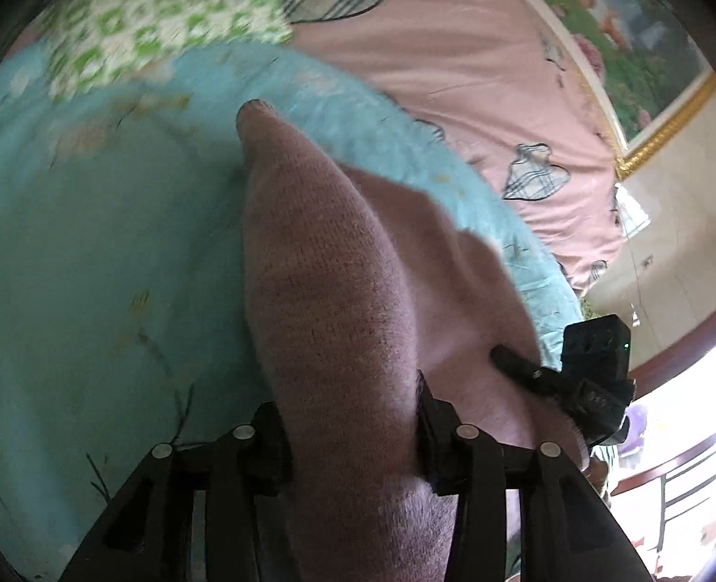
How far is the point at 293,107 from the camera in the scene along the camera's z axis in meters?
0.271

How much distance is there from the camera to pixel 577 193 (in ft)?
1.899

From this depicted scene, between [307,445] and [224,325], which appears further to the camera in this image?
[224,325]

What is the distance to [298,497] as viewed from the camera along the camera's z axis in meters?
0.076

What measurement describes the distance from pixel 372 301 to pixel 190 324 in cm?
8.9

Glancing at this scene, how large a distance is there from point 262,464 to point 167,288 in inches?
3.96

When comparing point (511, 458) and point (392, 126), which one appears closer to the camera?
point (511, 458)

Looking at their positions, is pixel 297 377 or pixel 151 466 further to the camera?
pixel 297 377

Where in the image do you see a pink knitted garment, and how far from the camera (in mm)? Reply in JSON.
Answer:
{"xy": [324, 270], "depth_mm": 107}

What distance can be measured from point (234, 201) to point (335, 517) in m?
0.188

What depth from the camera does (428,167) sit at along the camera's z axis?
1.256 ft

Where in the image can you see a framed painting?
[640,61]

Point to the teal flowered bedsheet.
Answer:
[105,270]

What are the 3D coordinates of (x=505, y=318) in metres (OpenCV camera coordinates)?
(0.121, 0.022, 0.213)

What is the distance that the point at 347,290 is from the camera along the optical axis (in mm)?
105

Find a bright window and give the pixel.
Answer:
(687,433)

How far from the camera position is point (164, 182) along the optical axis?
0.147 m

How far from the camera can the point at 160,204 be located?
0.139 m

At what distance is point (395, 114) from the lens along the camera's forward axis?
0.402 meters

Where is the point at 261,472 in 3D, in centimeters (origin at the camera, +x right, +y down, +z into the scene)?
(-2.8, 5.2, 6.7)

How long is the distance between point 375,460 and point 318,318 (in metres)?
0.052
